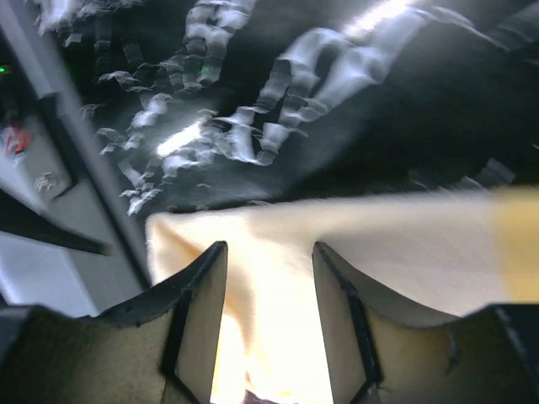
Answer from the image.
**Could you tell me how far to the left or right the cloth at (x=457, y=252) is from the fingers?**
right 6.6 centimetres

